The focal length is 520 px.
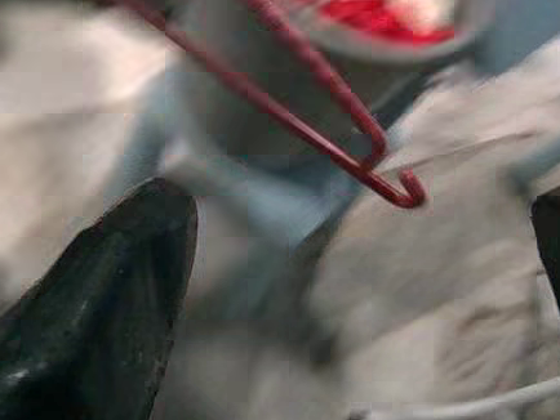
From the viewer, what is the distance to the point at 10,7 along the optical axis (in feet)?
3.36

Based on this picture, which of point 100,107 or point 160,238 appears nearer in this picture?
point 160,238

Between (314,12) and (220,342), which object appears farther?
(220,342)

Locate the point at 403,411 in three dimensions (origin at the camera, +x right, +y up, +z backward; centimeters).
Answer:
(20.9, -34.0, -88.7)

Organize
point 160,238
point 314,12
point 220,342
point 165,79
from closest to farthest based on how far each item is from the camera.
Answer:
point 160,238 < point 314,12 < point 165,79 < point 220,342

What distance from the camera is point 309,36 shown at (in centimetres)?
41.5

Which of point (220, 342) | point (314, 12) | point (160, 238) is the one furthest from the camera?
point (220, 342)

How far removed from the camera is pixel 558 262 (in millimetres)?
91

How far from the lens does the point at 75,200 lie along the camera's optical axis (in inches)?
36.62

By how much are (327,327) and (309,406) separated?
5.38 inches

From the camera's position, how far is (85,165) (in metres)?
0.95

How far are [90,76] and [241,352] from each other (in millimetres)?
590

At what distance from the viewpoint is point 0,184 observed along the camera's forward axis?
2.983 ft

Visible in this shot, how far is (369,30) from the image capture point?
1.484 feet

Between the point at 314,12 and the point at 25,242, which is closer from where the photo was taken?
the point at 314,12

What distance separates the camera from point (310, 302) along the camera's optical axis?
0.98 m

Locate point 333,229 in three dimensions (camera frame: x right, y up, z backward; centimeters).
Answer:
(11.0, -4.1, -105.2)

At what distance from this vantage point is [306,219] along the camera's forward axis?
0.72m

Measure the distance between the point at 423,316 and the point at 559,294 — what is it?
1.00 metres

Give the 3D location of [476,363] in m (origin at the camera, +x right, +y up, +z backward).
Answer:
(0.396, -0.310, -1.035)

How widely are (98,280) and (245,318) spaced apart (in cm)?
88.6

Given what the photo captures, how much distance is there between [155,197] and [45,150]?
94.6 centimetres

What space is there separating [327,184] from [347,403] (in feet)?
1.38
